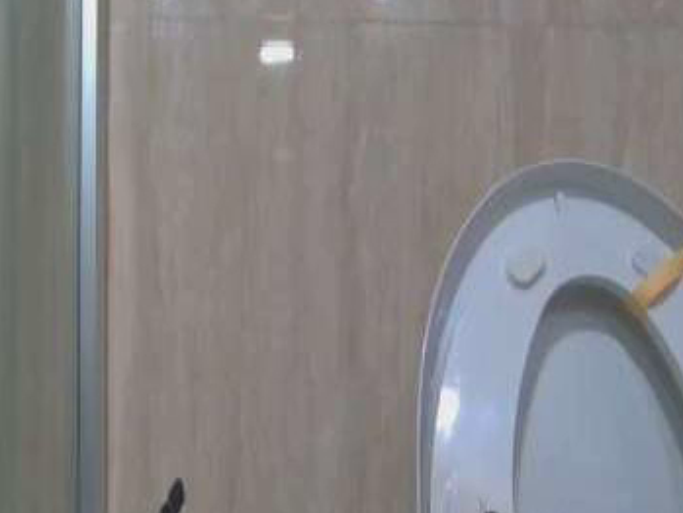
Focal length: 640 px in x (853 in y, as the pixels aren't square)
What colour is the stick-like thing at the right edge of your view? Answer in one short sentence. It is yellow-orange.
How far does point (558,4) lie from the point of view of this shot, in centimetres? Approx. 100.3 centimetres.
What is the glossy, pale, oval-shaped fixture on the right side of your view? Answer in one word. Toilet
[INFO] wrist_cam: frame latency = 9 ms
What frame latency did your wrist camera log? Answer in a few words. 9 ms
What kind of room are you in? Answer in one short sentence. I am in a bathroom.
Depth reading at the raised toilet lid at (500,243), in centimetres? Approx. 70.3 centimetres.
